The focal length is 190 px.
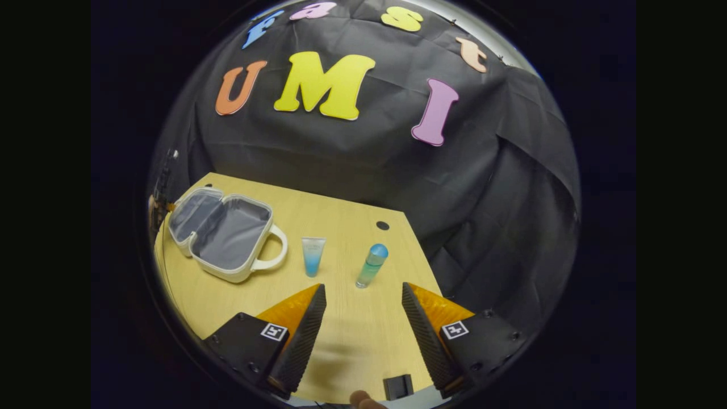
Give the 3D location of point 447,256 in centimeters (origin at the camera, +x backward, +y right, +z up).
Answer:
(-107.4, 55.5, -37.0)

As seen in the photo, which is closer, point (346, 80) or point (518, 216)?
point (346, 80)

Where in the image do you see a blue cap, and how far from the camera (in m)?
[379, 251], 0.352 m

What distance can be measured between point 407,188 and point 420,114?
1.230 feet

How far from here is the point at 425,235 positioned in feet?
3.299

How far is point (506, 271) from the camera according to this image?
680 millimetres

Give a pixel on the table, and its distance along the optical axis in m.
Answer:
(341, 323), 0.319 m

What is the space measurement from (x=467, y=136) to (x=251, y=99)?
3.232ft

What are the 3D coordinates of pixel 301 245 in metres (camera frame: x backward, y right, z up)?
(-0.497, -0.187, -0.125)

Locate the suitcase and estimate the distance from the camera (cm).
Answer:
(221, 233), 39.4 cm

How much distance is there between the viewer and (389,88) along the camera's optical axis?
50.4cm

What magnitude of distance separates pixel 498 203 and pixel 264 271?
42.95 inches

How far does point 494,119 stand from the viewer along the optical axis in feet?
2.052

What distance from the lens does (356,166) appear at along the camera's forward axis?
27.19 inches

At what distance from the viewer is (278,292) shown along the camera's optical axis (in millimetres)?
339

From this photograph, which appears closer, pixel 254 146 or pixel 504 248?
pixel 254 146

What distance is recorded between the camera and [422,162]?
28.25 inches

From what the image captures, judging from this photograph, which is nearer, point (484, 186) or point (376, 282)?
point (376, 282)

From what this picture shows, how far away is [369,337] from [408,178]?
2.242ft

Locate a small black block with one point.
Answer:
[397,387]

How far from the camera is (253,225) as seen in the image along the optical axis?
48.2 cm
